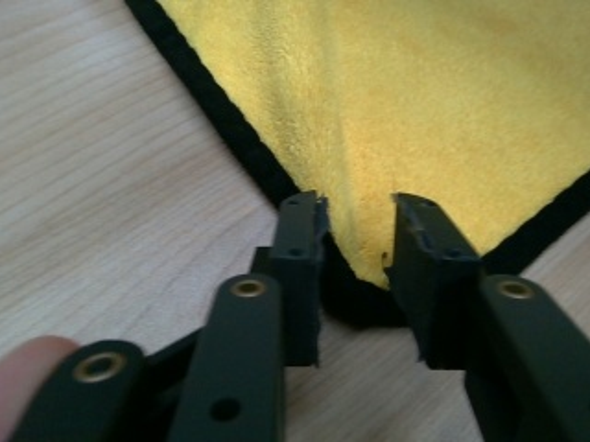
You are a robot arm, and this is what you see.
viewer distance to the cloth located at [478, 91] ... 5.5 in
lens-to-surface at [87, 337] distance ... 4.0 in
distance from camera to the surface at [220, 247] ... 4.5 in
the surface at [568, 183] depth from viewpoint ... 5.2 in
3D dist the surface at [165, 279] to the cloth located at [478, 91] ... 4.8 in
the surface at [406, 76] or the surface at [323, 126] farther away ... The surface at [406, 76]
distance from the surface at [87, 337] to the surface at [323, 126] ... 3.3 in
